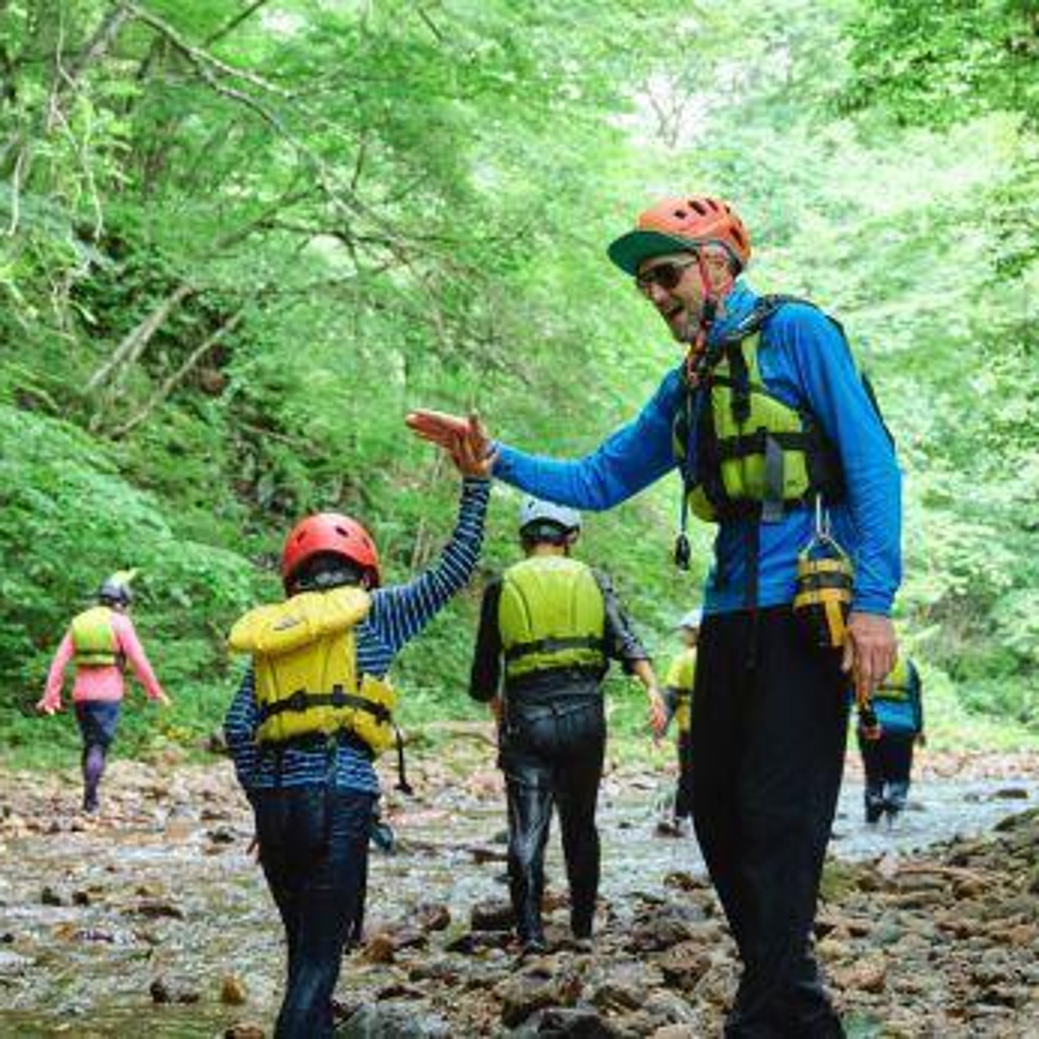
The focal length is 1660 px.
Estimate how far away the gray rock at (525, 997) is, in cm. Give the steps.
Endpoints: (501, 1015), (560, 986)
Physical size ≈ 22.4 cm
Size in pixels = √((560 − 501)² + (1015 − 986)²) = 66 px
Distance from the camera = focal length × physical size ÷ size in pixels = 1660 × 22.4 ÷ 66 = 563.4 cm
